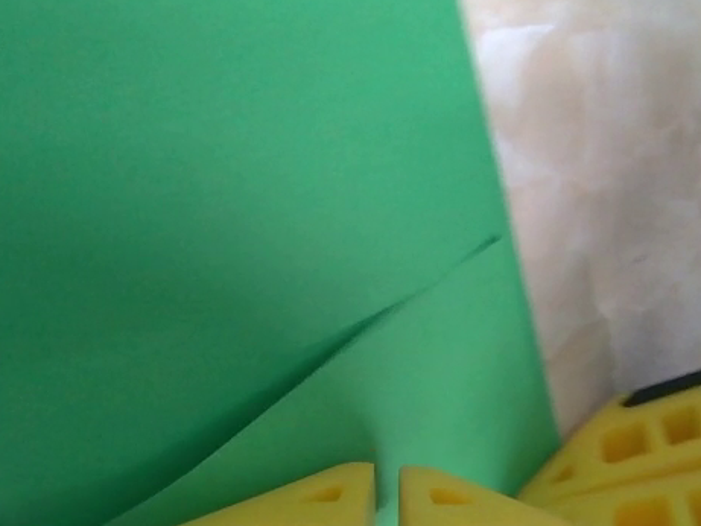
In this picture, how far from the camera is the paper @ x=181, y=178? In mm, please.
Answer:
The paper @ x=181, y=178 sits about 78 mm away.
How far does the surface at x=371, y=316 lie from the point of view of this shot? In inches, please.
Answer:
Close to 3.8 in.
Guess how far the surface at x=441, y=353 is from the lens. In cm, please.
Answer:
Somewhere near 10.7 cm.
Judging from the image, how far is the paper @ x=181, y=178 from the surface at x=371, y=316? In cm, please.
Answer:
Approximately 3.7 cm.
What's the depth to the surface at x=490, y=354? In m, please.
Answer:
0.114 m or so.
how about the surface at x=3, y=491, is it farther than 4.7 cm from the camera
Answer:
yes
